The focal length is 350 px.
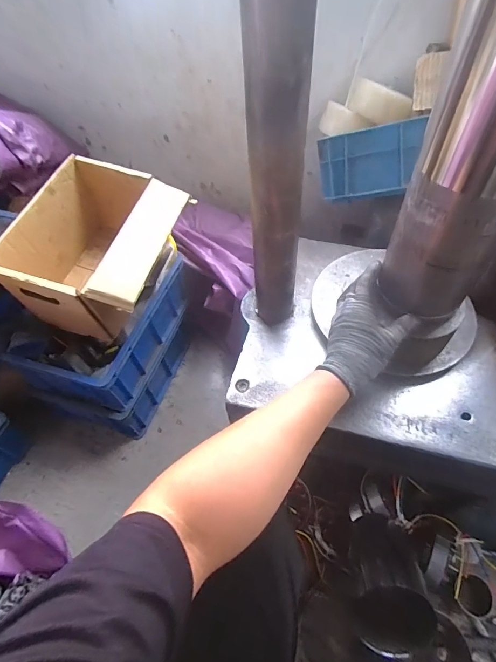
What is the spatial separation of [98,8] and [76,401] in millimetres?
929

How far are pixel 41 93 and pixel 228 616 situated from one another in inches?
50.06

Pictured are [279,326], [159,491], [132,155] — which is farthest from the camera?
[132,155]

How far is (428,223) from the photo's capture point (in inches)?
14.45

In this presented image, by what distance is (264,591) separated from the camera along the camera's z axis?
1.312 ft

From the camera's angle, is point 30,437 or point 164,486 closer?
point 164,486

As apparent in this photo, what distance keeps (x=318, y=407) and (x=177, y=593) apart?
0.222m

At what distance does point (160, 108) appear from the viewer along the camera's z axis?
0.981 metres

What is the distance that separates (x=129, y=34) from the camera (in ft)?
2.815

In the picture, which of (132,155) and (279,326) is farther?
(132,155)

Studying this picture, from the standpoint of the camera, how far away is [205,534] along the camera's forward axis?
332 millimetres

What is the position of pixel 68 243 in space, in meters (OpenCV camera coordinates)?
(-0.410, -0.204, 0.841)

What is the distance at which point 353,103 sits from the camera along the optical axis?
727mm

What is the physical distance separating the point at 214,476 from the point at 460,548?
1.922 ft

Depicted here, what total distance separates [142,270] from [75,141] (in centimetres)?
74.6

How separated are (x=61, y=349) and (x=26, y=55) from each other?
2.559 feet

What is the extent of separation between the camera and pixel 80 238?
86.9 cm

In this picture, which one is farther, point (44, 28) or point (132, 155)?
point (132, 155)

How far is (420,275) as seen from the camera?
41.8 cm

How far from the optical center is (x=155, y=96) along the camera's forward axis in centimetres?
95.7

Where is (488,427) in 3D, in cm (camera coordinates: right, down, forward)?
(33.7, 13.4, 47.7)

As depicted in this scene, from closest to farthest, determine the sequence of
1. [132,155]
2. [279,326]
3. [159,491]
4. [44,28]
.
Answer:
[159,491] → [279,326] → [44,28] → [132,155]

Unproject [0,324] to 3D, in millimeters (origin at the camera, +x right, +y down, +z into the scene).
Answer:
(-529, -15, 795)
